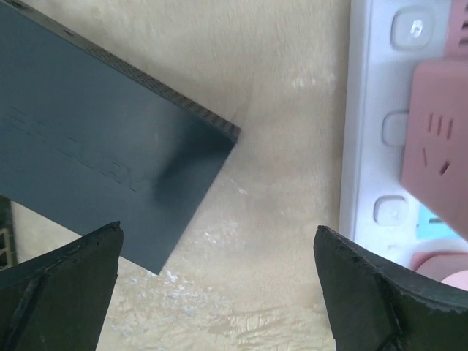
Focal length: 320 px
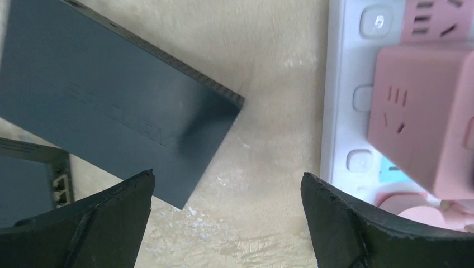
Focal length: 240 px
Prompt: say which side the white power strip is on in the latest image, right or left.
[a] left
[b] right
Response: [b] right

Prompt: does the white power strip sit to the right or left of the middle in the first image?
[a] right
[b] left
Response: [a] right

